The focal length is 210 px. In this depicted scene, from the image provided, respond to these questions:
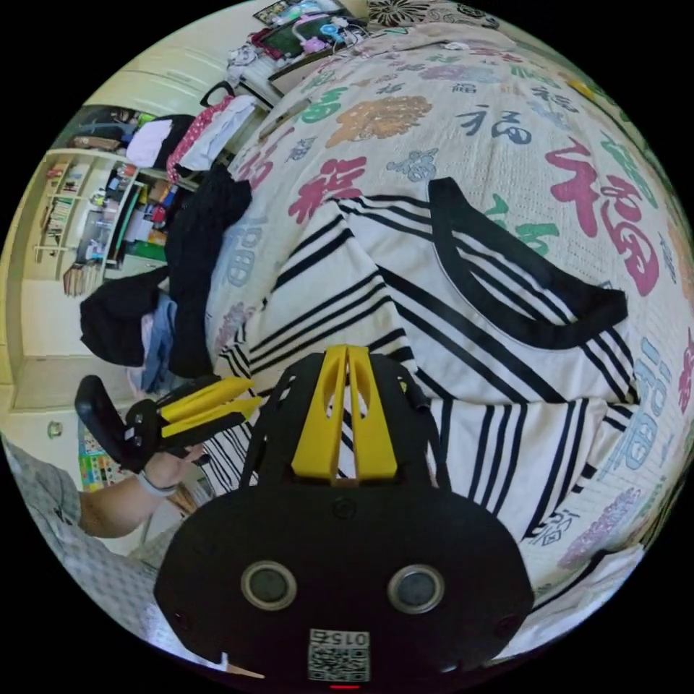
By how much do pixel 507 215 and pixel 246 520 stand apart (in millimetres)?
251

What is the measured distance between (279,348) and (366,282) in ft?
0.414

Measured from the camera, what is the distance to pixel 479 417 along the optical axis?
5.45 inches

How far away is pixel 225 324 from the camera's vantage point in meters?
0.307

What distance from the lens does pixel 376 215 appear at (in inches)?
7.24

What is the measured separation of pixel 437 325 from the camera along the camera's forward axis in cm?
15.7

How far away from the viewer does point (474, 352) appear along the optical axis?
0.143m

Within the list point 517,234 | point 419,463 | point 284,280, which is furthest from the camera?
point 284,280

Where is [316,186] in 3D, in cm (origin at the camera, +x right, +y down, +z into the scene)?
(-4.7, -23.4, 22.8)

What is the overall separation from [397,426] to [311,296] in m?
0.172

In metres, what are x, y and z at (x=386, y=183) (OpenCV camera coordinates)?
(0.041, -0.192, 0.181)

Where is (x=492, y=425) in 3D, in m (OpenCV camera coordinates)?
(0.113, 0.056, 0.134)

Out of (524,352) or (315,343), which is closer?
(524,352)

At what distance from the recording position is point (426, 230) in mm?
160

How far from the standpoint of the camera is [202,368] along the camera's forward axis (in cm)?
32.8

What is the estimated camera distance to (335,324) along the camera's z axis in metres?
0.201

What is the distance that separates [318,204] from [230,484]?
0.479m

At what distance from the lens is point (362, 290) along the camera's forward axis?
18.7 cm

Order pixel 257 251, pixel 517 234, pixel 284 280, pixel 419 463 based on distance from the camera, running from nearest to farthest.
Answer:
1. pixel 419 463
2. pixel 517 234
3. pixel 284 280
4. pixel 257 251

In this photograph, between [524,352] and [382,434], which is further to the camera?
[524,352]

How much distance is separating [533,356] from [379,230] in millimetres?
178

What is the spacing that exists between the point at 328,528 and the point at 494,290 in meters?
0.179

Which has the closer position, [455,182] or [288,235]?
[455,182]
